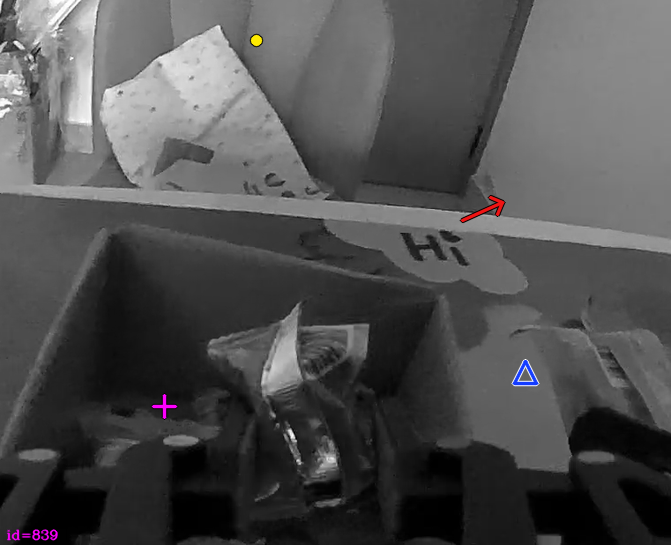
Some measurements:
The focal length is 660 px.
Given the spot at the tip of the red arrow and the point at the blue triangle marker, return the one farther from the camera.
The spot at the tip of the red arrow is further away.
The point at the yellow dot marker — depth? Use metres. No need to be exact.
1.02 metres from the camera.
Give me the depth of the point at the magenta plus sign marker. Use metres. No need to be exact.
Its depth is about 0.32 metres.
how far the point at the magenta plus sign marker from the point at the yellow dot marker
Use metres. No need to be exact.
Roughly 0.83 metres in a straight line.
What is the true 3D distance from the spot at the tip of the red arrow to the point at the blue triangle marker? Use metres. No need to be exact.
Roughly 1.69 metres in a straight line.
